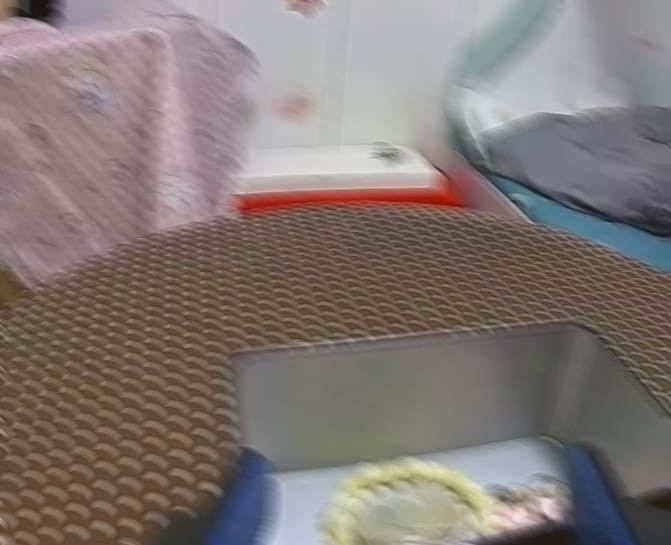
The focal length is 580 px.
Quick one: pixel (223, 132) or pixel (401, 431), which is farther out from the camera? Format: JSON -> {"value": "pixel (223, 132)"}
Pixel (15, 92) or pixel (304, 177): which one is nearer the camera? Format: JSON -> {"value": "pixel (15, 92)"}
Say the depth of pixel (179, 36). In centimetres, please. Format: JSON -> {"value_cm": 110}
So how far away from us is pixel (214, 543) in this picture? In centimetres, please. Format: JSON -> {"value_cm": 8}
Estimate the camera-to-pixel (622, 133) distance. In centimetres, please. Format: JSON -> {"value_cm": 147}
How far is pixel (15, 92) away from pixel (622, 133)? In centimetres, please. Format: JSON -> {"value_cm": 149}
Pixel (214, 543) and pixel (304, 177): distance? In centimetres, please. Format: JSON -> {"value_cm": 151}
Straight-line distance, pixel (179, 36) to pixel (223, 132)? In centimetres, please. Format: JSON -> {"value_cm": 37}
